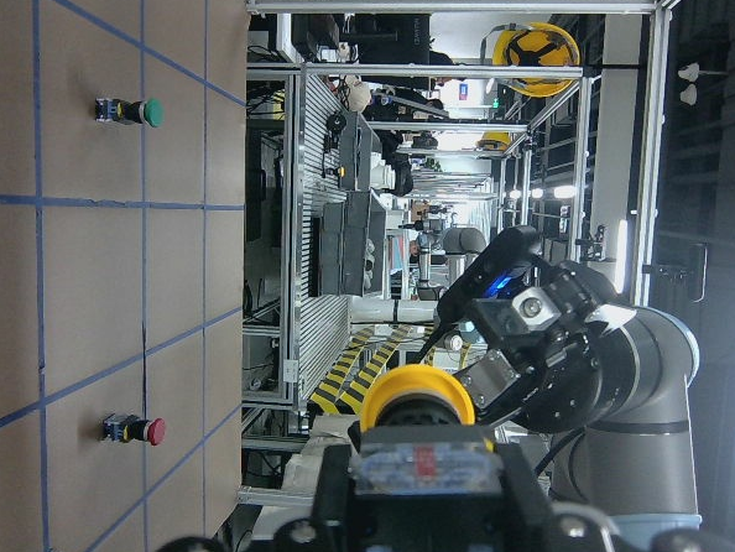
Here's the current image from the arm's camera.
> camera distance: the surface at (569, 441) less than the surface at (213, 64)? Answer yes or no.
yes
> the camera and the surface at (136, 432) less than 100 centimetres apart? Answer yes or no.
yes
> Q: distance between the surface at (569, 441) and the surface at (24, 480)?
about 60.4 centimetres
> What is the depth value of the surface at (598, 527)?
about 10.6 centimetres
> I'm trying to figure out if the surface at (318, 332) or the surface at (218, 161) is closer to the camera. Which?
the surface at (218, 161)
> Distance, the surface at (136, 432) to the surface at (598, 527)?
about 83.4 centimetres
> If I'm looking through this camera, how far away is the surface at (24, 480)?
about 66.7 centimetres
